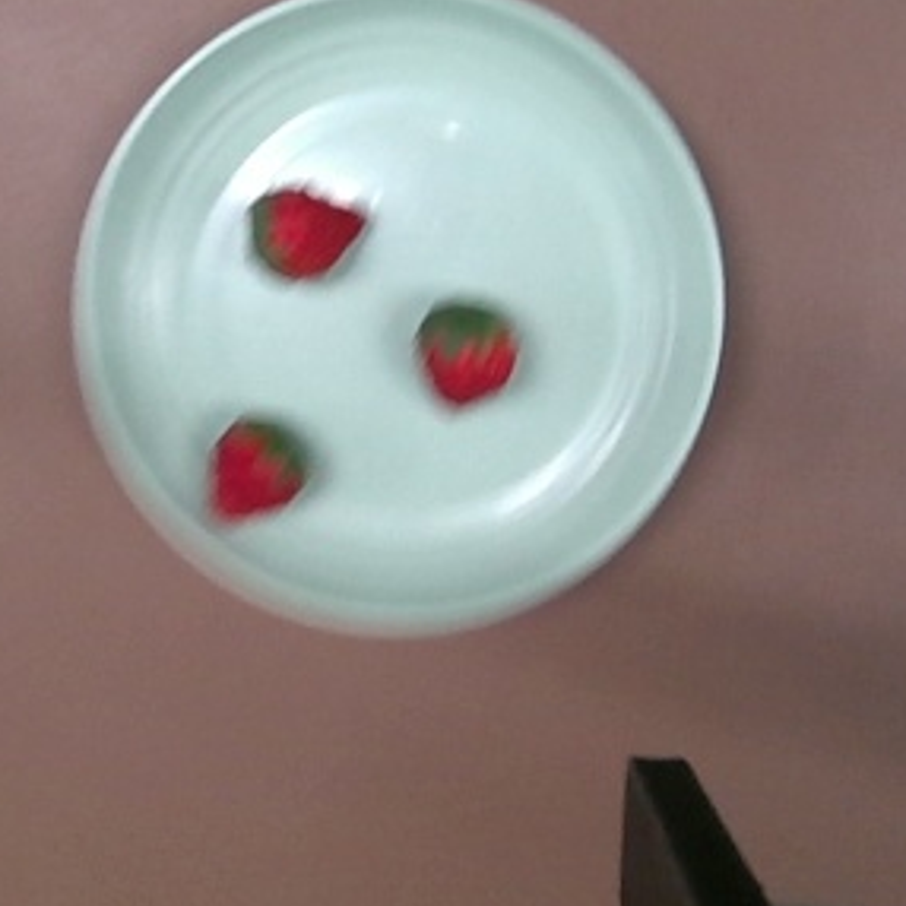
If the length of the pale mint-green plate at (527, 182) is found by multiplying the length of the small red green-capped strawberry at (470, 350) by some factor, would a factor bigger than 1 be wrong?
no

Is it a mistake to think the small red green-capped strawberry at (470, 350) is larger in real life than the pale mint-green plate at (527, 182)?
yes

